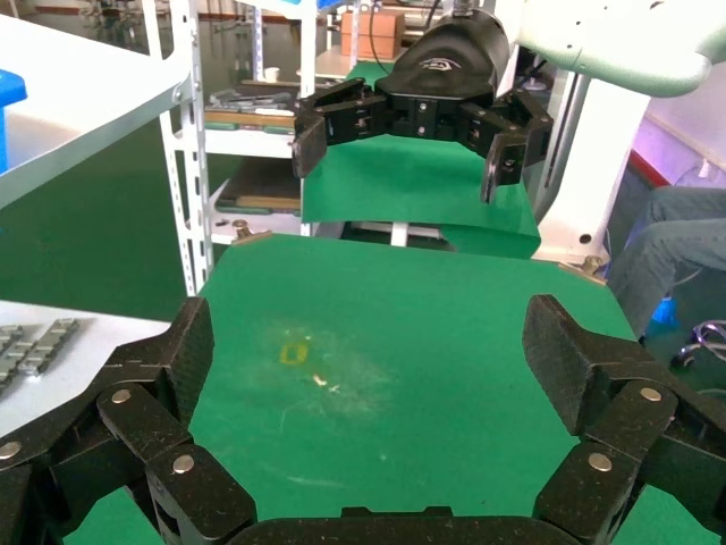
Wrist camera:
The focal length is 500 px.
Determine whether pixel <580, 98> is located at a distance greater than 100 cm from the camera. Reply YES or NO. YES
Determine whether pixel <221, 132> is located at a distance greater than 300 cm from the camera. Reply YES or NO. NO
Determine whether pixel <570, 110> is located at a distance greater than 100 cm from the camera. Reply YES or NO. YES
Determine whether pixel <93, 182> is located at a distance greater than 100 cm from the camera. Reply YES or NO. YES
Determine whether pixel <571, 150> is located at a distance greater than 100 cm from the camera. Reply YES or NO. YES
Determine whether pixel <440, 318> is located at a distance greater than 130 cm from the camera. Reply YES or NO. NO
